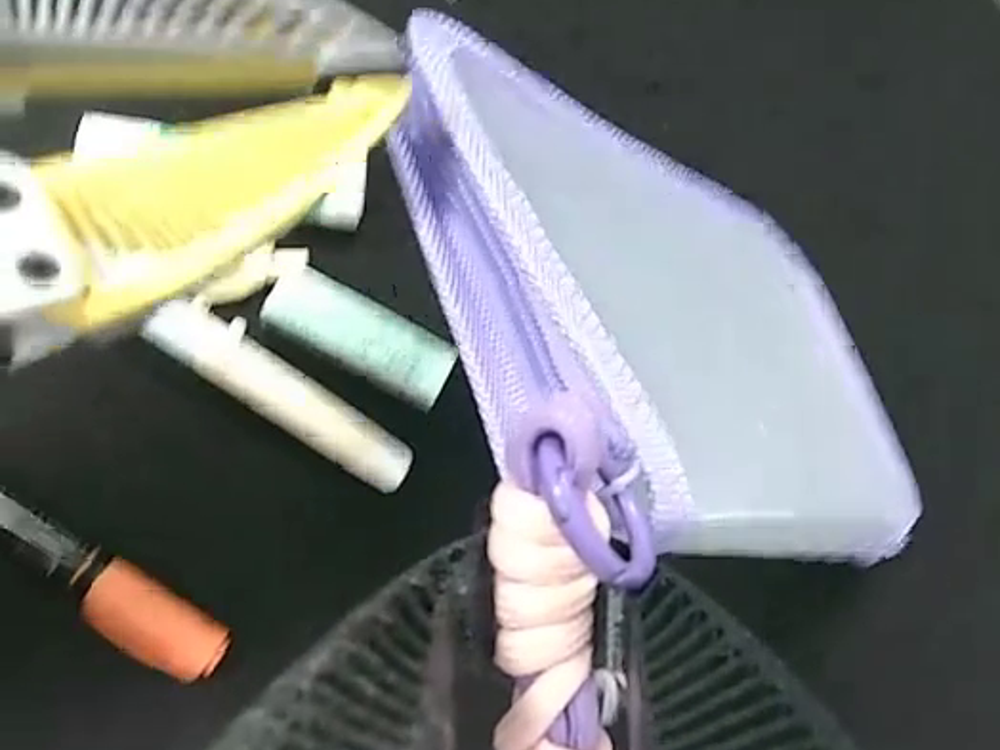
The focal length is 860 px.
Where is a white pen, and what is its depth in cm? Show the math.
Position in the image: (214, 346)
Edges: (263, 417), (295, 370)
Size in pixels = √((295 - 263)² + (417 - 370)²) = 57 px
True size ≈ 1.9 cm
Depth = focal length × true size / size in pixels = 860 × 1.9 / 57 = 28.7 cm
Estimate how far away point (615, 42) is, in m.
0.327
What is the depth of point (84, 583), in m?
0.255
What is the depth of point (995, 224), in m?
0.372
